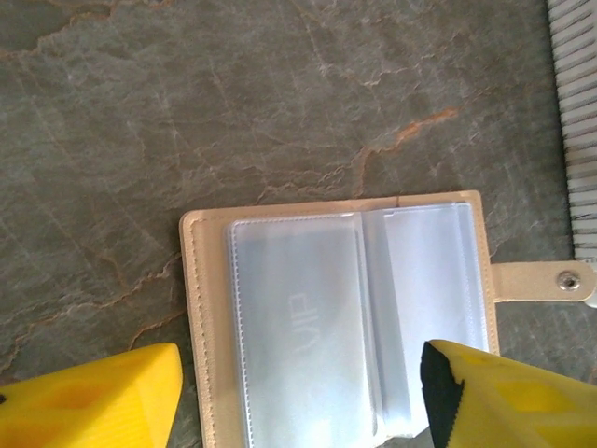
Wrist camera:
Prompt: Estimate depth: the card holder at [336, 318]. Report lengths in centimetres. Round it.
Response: The depth is 14 cm.

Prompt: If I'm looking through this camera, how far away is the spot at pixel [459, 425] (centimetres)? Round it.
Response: That's 7 cm.

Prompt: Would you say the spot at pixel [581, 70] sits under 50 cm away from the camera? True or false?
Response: True.

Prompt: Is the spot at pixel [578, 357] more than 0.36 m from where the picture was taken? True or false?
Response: False.

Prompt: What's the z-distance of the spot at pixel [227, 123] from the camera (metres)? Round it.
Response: I'd estimate 0.13 m.

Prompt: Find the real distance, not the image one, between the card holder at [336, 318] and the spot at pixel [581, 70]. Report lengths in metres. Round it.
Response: ~0.25 m

